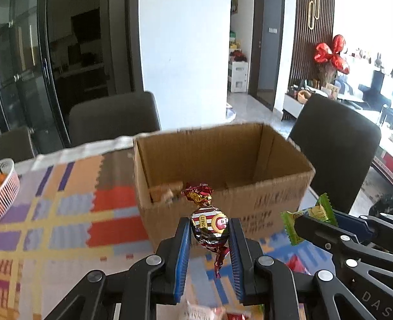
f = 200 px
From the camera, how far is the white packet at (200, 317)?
19.1 cm.
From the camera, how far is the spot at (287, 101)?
221.9 cm.
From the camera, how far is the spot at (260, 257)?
7.3 cm.
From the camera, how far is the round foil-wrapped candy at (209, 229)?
11.1 cm.
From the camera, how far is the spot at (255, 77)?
329.2 cm.
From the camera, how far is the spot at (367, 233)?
9.9 cm.
